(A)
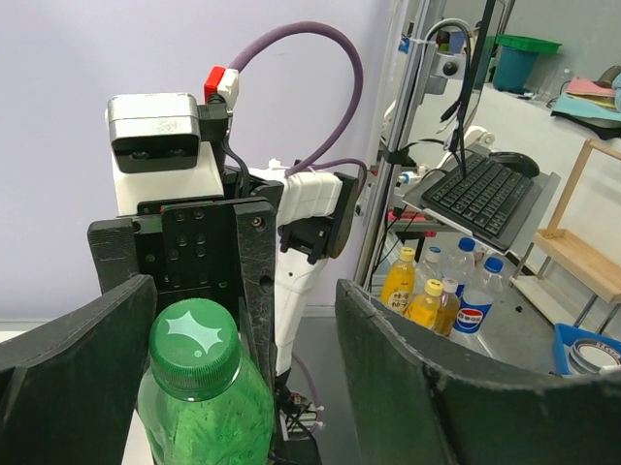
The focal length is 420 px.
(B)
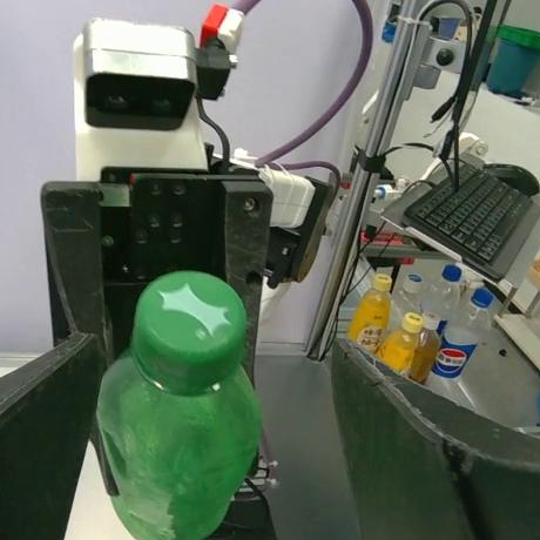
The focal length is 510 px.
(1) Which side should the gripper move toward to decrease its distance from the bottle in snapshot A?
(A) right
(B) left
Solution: (B)
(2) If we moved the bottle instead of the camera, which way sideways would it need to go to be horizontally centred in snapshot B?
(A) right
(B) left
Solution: (A)
